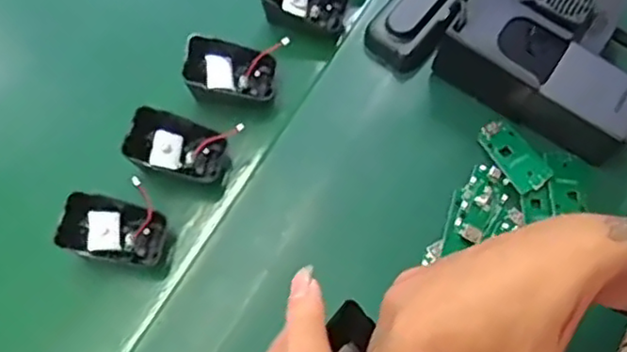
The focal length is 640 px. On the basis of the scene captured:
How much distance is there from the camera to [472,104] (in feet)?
1.696

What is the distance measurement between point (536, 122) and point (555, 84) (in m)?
0.042

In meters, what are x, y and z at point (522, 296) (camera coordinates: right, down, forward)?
(0.093, 0.054, 0.276)

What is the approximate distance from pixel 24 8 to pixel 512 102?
43.5 cm

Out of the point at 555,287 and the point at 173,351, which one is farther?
the point at 173,351

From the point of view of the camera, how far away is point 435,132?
504mm

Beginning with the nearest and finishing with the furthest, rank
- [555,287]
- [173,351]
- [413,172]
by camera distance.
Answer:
[555,287] < [173,351] < [413,172]

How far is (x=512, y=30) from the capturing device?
477 mm

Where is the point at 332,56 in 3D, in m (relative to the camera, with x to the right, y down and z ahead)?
(0.017, -0.098, 0.537)

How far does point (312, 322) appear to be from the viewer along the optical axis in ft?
0.898

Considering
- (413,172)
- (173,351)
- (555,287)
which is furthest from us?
(413,172)

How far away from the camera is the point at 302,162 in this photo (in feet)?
1.626

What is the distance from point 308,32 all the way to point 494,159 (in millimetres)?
184

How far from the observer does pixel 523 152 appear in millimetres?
490

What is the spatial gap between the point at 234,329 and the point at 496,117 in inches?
10.21

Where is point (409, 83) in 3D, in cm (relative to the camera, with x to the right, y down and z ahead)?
(8.0, -7.6, 52.8)

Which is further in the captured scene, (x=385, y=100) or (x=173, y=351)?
(x=385, y=100)

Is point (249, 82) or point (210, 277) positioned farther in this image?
point (249, 82)

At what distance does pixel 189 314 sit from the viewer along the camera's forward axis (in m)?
0.450

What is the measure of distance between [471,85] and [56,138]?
369mm

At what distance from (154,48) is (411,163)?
269 millimetres

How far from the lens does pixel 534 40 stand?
1.560ft

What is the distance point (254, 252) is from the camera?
46.7 cm
